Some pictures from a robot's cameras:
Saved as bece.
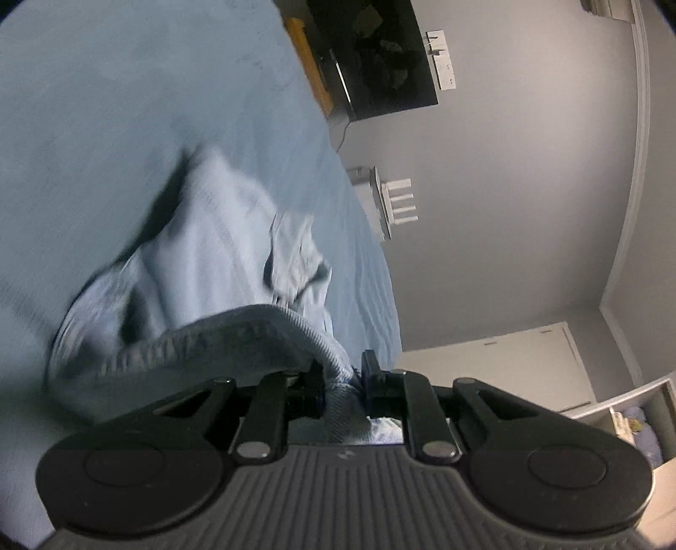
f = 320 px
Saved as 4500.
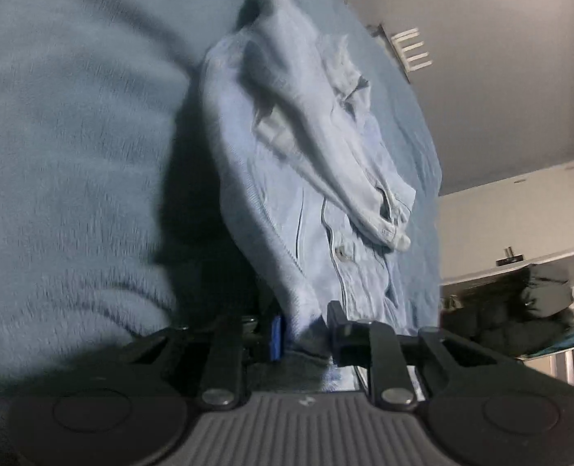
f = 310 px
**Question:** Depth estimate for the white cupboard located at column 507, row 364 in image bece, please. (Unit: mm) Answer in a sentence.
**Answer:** From where the picture was taken, the white cupboard located at column 507, row 364 in image bece is about 2197 millimetres away.

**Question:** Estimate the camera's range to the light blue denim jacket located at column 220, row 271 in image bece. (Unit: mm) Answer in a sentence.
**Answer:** Looking through the camera, the light blue denim jacket located at column 220, row 271 in image bece is about 262 millimetres away.

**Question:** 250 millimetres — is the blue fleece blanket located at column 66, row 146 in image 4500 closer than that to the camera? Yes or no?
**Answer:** Yes

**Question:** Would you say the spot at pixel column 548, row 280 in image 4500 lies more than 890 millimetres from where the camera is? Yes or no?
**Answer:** Yes

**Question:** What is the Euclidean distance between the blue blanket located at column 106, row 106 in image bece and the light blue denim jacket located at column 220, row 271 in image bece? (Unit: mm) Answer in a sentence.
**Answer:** As the crow flies, the blue blanket located at column 106, row 106 in image bece to the light blue denim jacket located at column 220, row 271 in image bece is 180 millimetres.

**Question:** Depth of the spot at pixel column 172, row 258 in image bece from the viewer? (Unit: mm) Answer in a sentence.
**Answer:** The camera's distance to the spot at pixel column 172, row 258 in image bece comes out to 209 millimetres.

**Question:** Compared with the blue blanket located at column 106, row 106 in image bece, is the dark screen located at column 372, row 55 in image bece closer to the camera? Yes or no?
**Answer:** No

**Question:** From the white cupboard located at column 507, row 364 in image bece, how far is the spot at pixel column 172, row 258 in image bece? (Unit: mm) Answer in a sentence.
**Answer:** Measured point to point, the white cupboard located at column 507, row 364 in image bece and the spot at pixel column 172, row 258 in image bece are 2522 millimetres apart.

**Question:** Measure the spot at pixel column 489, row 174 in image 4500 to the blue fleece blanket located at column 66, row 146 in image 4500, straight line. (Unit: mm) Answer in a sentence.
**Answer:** The vector from the spot at pixel column 489, row 174 in image 4500 to the blue fleece blanket located at column 66, row 146 in image 4500 has a length of 2750 millimetres.

